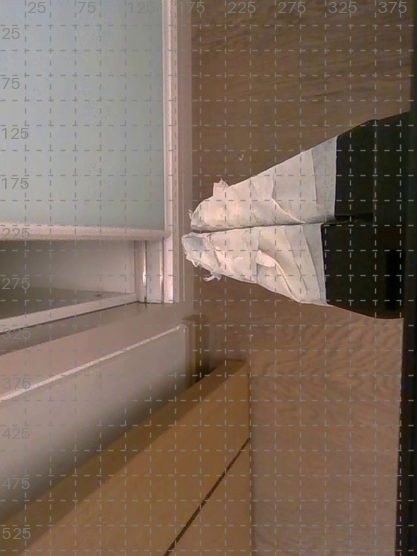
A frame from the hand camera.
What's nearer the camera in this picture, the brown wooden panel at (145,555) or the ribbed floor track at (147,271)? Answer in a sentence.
Comparing how far the brown wooden panel at (145,555) and the ribbed floor track at (147,271) are from the camera, the nearer is the brown wooden panel.
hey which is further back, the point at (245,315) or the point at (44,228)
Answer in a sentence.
Comparing the point at (245,315) with the point at (44,228), the object at greater depth is the point at (245,315).
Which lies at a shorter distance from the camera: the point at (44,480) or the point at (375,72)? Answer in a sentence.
The point at (44,480) and the point at (375,72) differ in depth, and the closer of them is the point at (44,480).
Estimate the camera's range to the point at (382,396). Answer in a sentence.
The depth of the point at (382,396) is 67.1 cm.
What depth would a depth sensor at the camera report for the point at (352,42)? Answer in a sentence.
The point at (352,42) is at a depth of 64.3 cm.
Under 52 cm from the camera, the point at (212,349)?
no
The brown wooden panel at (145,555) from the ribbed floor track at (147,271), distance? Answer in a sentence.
The estimated distance from the ribbed floor track at (147,271) to the brown wooden panel at (145,555) is 47.9 cm.
